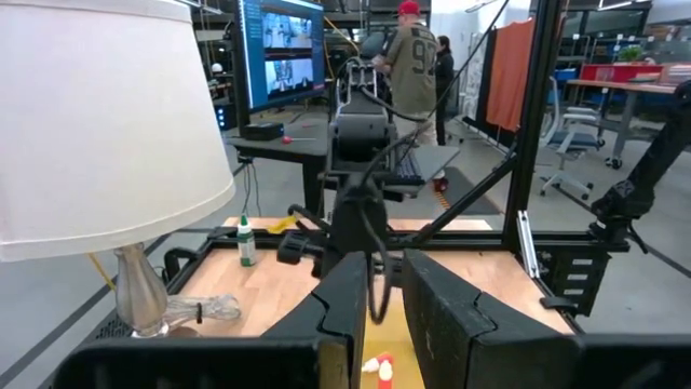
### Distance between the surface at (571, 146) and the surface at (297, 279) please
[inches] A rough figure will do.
~135 in

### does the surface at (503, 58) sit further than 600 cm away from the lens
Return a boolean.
false

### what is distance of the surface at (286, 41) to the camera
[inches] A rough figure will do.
~53 in

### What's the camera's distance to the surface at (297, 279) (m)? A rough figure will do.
~0.73 m

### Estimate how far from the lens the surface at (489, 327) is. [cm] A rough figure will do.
~6 cm

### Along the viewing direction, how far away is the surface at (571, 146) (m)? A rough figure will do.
~3.27 m

